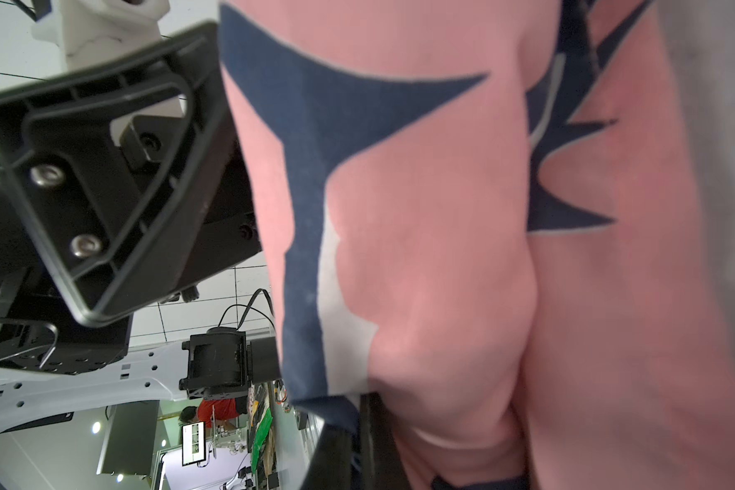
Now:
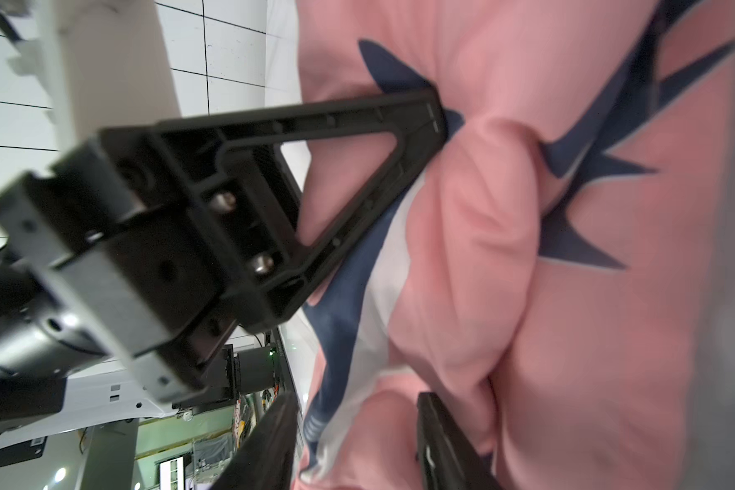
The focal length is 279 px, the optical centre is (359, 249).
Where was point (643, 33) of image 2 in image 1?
moved
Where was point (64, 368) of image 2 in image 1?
moved
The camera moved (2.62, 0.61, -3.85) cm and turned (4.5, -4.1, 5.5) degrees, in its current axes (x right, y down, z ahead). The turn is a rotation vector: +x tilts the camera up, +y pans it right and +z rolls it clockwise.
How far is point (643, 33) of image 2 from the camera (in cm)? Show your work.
In image 1: it moved, so can't triangulate
Depth by eye ≈ 5.2 cm
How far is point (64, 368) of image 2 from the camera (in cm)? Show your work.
In image 1: it moved, so can't triangulate
Depth by eye ≈ 12.8 cm
